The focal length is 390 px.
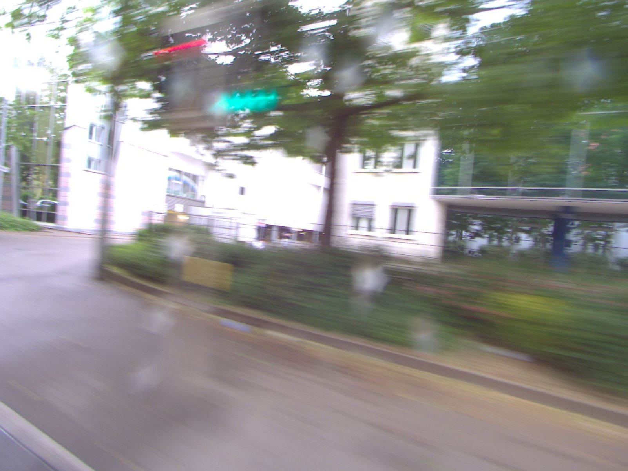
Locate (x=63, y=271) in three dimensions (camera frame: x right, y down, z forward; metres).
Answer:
(-5.43, 0.74, 8.14)

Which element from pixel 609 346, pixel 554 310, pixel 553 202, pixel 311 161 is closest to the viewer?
pixel 609 346

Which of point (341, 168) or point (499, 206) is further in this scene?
point (499, 206)

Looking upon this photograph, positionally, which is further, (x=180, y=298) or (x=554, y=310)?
(x=180, y=298)

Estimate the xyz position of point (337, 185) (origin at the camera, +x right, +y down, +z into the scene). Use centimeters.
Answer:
(40, -84, 684)

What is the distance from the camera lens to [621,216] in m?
17.5

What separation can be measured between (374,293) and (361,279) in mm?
414

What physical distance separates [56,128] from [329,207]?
2263cm

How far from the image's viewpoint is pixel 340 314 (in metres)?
5.38

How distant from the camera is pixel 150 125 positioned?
7153 mm

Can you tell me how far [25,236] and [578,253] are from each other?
24.0 m

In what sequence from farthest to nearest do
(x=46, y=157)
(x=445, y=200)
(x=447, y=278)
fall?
(x=46, y=157) > (x=445, y=200) > (x=447, y=278)

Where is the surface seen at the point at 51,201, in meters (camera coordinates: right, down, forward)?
(-15.30, -1.87, 21.92)

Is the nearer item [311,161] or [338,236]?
[338,236]

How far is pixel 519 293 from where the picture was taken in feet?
16.8

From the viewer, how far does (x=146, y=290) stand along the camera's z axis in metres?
6.85

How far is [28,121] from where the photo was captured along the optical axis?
20502 millimetres

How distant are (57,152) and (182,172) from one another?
11.0 meters

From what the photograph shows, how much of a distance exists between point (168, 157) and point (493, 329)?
26.4 m

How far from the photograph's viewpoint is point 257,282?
618 centimetres

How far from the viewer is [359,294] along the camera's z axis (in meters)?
5.56

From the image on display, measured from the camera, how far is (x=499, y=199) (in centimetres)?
1640

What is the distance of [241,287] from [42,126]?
2223 cm
